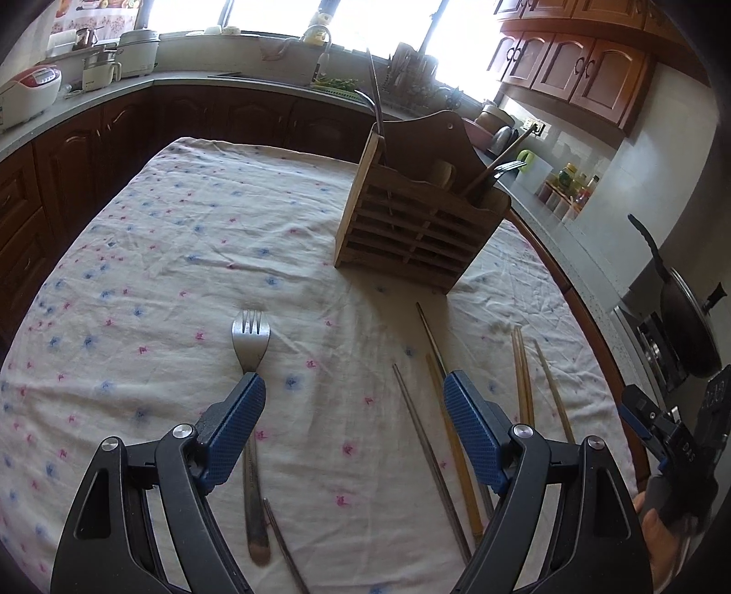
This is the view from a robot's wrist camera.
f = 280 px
- How much distance separates the camera from pixel (354, 432)? Measure in centimeters. Digits only.
= 18.0
- Find a steel fork and give the pixel.
= (251, 347)
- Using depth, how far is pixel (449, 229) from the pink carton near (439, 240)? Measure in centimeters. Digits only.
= Not visible
- Which one is farther, camera-wise: pixel (299, 82) or pixel (503, 402)?
= pixel (299, 82)
- Does the thin metal chopstick near (427, 453) lie beyond 9 cm of the camera? Write 1 for yes and 0 for no.
= 1
